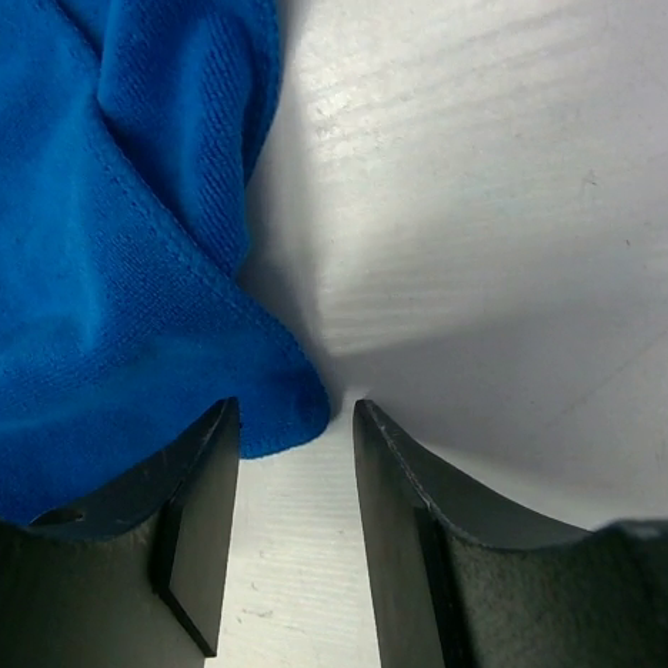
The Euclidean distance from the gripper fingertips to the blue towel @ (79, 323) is 6.0 centimeters.
